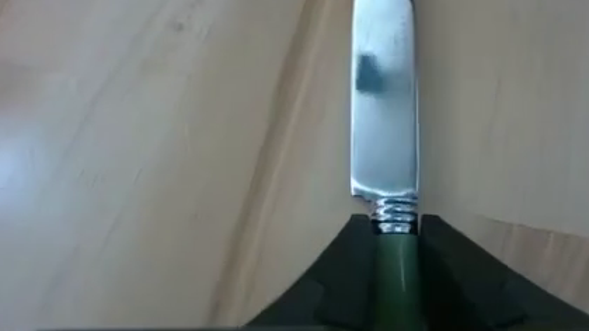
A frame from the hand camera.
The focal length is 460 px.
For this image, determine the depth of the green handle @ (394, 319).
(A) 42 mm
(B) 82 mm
B
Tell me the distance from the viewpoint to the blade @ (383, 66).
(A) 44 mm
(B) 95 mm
B
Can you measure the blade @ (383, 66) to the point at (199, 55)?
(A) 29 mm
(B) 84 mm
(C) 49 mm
C
